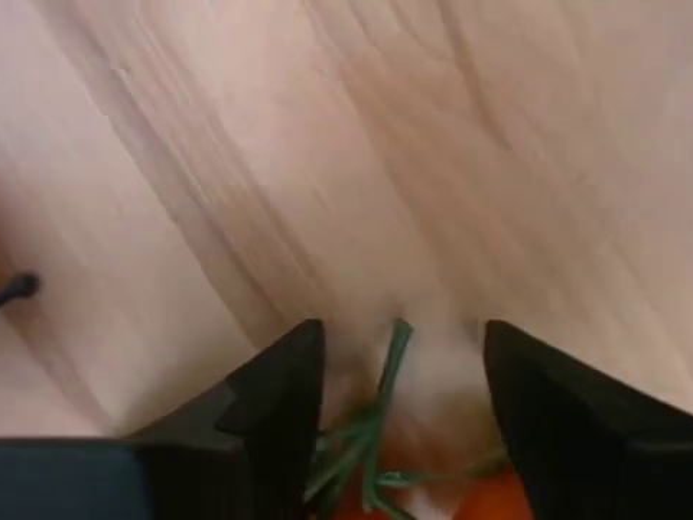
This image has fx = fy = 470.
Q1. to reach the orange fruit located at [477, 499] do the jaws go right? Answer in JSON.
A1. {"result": true}

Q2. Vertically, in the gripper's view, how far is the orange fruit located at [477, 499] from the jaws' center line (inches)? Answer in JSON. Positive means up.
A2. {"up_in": -1.6}

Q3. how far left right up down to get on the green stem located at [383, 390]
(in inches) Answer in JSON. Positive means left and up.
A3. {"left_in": 0.2, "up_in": -0.5}

